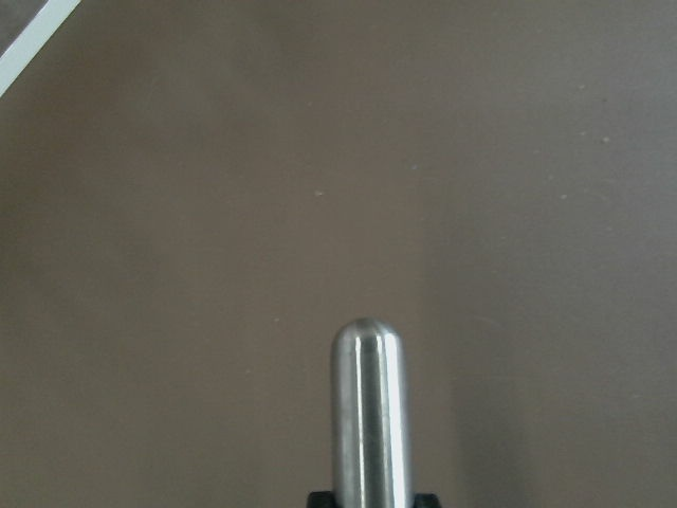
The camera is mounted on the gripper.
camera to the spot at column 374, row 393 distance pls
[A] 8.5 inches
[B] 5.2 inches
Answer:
B
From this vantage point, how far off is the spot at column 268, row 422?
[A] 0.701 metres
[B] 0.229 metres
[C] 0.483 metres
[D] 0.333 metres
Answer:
B
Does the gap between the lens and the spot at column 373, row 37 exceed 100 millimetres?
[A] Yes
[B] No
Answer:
A
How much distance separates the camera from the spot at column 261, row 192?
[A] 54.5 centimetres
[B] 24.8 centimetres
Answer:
B
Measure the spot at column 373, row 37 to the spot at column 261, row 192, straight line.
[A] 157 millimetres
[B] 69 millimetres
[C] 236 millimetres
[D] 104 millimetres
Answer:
D
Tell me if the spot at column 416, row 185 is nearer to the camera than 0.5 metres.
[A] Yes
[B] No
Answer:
A
